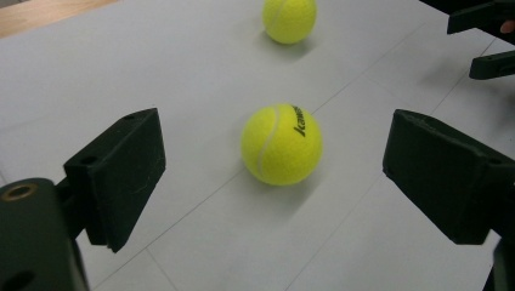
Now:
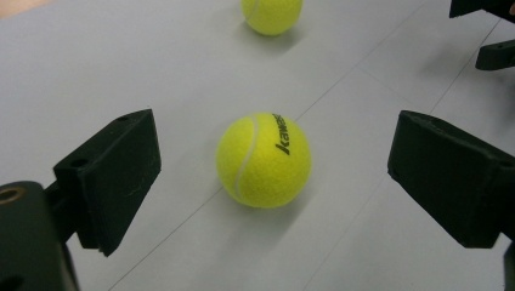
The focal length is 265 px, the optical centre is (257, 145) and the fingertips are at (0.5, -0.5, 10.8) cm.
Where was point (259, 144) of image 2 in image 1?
[280, 126]
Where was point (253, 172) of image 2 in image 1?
[274, 149]
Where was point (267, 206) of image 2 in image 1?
[284, 183]
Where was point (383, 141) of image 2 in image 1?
[384, 139]
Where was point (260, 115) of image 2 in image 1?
[280, 105]
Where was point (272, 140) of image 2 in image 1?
[291, 123]
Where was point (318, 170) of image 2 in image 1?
[327, 160]
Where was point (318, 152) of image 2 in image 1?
[327, 144]
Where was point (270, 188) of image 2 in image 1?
[288, 164]
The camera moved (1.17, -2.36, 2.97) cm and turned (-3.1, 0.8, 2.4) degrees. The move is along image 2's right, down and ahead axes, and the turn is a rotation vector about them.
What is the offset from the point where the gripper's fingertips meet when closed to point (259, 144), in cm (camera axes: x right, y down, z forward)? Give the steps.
Same point in image 1: (280, 126)
Lens distortion: small
Without the rotation = (280, 126) rotated by (3.1, -0.8, -2.4) degrees = (275, 111)
Parallax in y = 111 - 144 = -33 px
Pixels from centre = 111 - 145 = -34 px
Depth = (focal length * move down - pixels from centre * move ahead) / parallax = (265 * (-2.36) - (-34) * 2.97) / (-33) = (-625.4 - (-100.98)) / (-33) = -524.42 / (-33) = 15.9 cm
Right of the camera = (x - centre x) * depth / focal length = (259 - 257) * 15.9 / 265 = 0.1 cm
Down from the camera = (y - centre y) * depth / focal length = (144 - 145) * 15.9 / 265 = -0.1 cm
Offset = (right, down, depth) - fingertips = (0.1, -0.1, 15.9) - (0.5, -0.5, 10.8) = (-0.4, 0.4, 5.1) cm
Between the fingers? no
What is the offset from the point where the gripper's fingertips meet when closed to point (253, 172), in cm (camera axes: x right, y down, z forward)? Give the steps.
Same point in image 1: (274, 149)
Lens distortion: small
Without the rotation = (274, 149) rotated by (3.1, -0.8, -2.4) degrees = (270, 134)
Parallax in y = 134 - 172 = -38 px
Pixels from centre = 134 - 145 = -11 px
Depth = (focal length * move down - pixels from centre * move ahead) / parallax = (265 * (-2.36) - (-11) * 2.97) / (-38) = (-625.4 - (-32.67)) / (-38) = -592.73 / (-38) = 15.6 cm
Right of the camera = (x - centre x) * depth / focal length = (253 - 257) * 15.6 / 265 = -0.2 cm
Down from the camera = (y - centre y) * depth / focal length = (172 - 145) * 15.6 / 265 = 1.6 cm
Offset = (right, down, depth) - fingertips = (-0.2, 1.6, 15.6) - (0.5, -0.5, 10.8) = (-0.7, 2.1, 4.8) cm
Between the fingers? no
